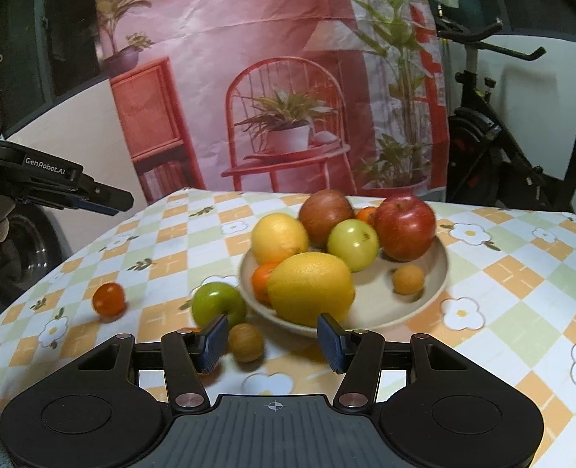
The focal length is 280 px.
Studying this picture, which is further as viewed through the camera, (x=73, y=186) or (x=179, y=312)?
(x=179, y=312)

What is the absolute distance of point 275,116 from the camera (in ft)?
2.80

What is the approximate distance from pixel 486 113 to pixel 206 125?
3.601ft

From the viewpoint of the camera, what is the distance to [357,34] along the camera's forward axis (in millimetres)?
781

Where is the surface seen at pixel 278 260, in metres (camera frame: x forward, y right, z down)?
(0.247, -0.009, 0.024)

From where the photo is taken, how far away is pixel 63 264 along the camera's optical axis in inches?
16.20

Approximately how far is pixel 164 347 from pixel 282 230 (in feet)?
0.59

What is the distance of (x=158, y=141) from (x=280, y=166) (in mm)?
415

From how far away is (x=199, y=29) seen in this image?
2.179ft

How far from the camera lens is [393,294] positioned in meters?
0.22

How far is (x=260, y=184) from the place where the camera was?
3.096 feet

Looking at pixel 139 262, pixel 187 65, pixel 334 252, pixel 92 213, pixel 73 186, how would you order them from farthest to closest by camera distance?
pixel 92 213, pixel 187 65, pixel 139 262, pixel 334 252, pixel 73 186

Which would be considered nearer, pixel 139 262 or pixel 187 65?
pixel 139 262

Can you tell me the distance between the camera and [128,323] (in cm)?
24.4

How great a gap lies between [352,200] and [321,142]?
0.56 m

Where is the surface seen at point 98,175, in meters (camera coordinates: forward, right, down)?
(1.020, -0.846, -0.281)

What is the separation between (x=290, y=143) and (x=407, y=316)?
32.56 inches

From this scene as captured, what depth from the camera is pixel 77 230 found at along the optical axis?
3.510 feet

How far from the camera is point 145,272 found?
334 millimetres

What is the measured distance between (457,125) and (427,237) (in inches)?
45.07

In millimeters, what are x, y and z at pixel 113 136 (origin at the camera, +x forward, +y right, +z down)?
(981, -748, -439)

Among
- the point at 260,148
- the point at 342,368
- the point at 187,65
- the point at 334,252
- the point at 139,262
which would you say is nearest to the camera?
the point at 342,368

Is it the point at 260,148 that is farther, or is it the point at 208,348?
the point at 260,148
